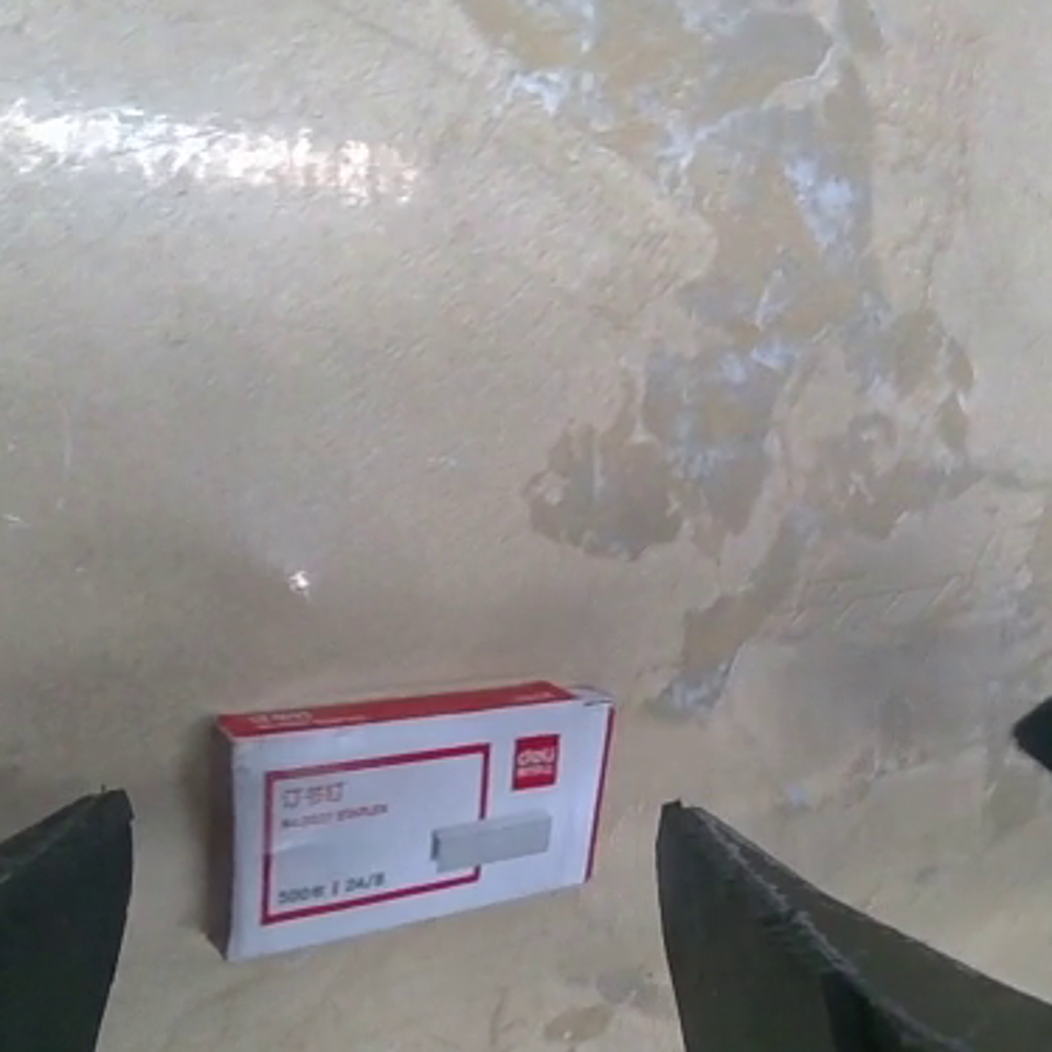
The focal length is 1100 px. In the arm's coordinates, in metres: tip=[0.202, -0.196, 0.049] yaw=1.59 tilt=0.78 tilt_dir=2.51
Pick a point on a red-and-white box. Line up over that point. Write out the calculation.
Red-and-white box: pixel (395, 811)
Going straight down, the gripper lands at: (297, 756)
Offset right in the picture ≈ 0.017 m
Offset up in the picture ≈ -0.013 m
Picture right, in the arm's axes = (cos(yaw), sin(yaw)) = (cos(1.59), sin(1.59)) = (-0.019, 1.000)
Picture up, in the arm's axes = (-sin(yaw), cos(yaw)) = (-1.000, -0.019)
Move = offset right · picture right + offset up · picture up = 0.017 · (-0.019, 1.000) + (-0.013) · (-1.000, -0.019) = (0.013, 0.017) m
New position = tip + move = (0.202, -0.196) + (0.013, 0.017) = (0.215, -0.179) m
Length of the move = √(0.013² + 0.017²) = 0.021 m
Lined up already (within 0.02 m)? 0.021 ≥ 0.02, so no
